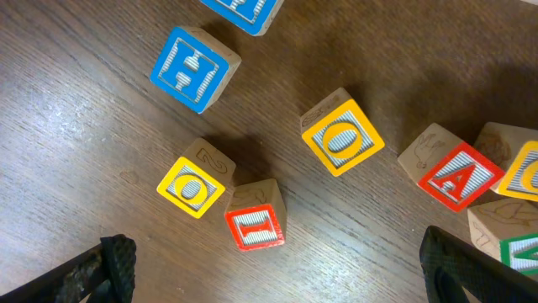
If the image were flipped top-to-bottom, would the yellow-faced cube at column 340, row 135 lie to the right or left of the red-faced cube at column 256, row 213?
Right

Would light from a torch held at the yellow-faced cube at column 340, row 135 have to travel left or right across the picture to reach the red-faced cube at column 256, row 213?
Left

